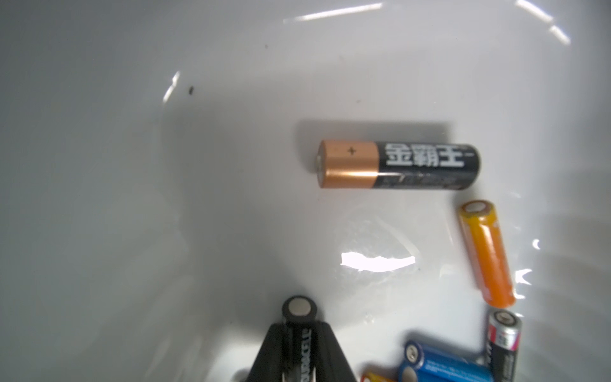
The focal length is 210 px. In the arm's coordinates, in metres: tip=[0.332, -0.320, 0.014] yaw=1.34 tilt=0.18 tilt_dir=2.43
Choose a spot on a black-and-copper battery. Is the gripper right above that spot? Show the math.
Black-and-copper battery: pixel (353, 165)
Spot straight below the gripper: (299, 325)
Offset right in the picture ≈ 0.015 m
Offset up in the picture ≈ 0.067 m
Picture right, in the arm's axes = (cos(yaw), sin(yaw)) = (cos(1.34), sin(1.34)) = (0.229, 0.973)
Picture up, in the arm's axes = (-sin(yaw), cos(yaw)) = (-0.973, 0.229)
Move = offset right × picture right + offset up × picture up = 0.015 × (0.229, 0.973) + 0.067 × (-0.973, 0.229) = (-0.062, 0.030) m
Goal = tip + move = (0.332, -0.320) + (-0.062, 0.030) = (0.270, -0.290) m
Length of the move = √((-0.062)² + 0.030²) = 0.069 m
Lined up (within 0.02 m)? 0.069 ≥ 0.02, so no
